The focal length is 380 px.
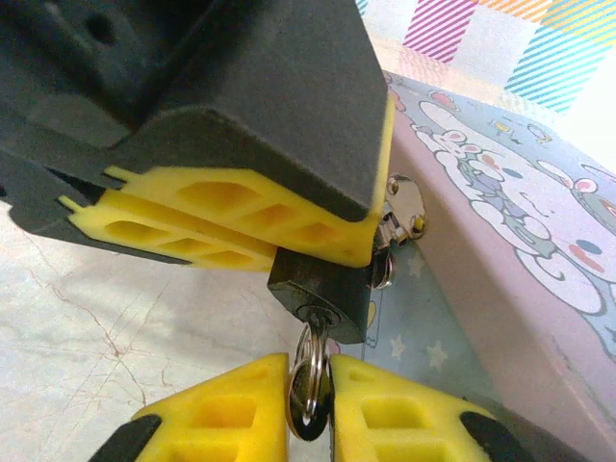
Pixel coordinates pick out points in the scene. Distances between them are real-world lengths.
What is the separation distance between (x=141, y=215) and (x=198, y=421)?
3.9cm

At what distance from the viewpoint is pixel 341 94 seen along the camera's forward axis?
62 mm

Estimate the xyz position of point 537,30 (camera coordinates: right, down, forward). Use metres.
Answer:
(0.293, -0.257, 0.478)

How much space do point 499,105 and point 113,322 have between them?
48.4cm

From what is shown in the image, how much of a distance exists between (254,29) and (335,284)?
57 millimetres

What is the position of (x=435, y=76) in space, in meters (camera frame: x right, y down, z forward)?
(0.168, -0.206, 0.500)

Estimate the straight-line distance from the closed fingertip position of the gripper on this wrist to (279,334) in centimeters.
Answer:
7.0

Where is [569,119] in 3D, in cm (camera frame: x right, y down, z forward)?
(33.5, -14.3, 48.0)

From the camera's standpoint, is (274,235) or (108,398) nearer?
(274,235)

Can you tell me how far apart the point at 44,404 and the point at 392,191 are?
0.133 meters

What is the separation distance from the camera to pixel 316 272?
86 mm

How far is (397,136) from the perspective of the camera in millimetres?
124

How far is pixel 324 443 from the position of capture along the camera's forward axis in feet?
0.433

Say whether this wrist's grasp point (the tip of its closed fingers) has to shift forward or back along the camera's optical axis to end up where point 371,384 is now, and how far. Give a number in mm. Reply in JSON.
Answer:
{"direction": "back", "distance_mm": 19}

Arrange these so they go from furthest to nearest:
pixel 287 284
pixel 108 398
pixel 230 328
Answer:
pixel 230 328, pixel 108 398, pixel 287 284

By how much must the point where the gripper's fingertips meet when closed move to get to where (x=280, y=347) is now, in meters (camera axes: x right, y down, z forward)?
(-0.013, 0.013, 0.063)

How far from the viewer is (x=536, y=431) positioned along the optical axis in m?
0.068

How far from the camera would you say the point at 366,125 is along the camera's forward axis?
68 mm

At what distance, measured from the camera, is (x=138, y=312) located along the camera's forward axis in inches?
6.11

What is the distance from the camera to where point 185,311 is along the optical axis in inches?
6.31

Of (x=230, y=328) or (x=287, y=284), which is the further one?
(x=230, y=328)

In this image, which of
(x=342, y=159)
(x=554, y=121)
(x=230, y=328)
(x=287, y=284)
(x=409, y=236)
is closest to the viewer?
(x=342, y=159)

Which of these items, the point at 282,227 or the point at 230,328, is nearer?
the point at 282,227

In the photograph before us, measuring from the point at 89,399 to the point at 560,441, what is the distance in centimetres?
13.6

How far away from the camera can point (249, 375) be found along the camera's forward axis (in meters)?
0.080

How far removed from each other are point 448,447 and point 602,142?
513 mm

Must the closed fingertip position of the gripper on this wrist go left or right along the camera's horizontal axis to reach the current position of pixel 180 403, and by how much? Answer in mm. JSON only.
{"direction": "left", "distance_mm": 25}
